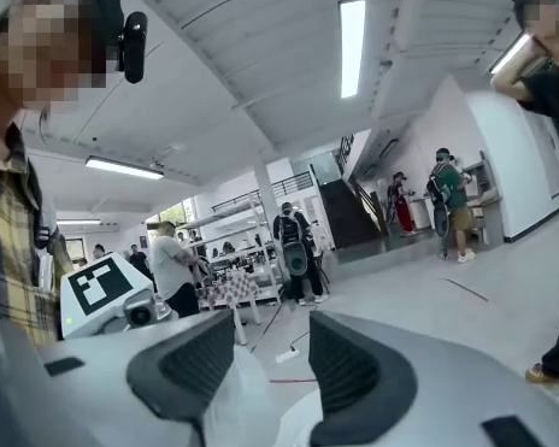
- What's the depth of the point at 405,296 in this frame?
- about 1.85 meters
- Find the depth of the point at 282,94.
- about 2.08 meters
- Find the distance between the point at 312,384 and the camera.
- about 1.07 meters
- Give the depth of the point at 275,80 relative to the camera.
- about 1.81 meters
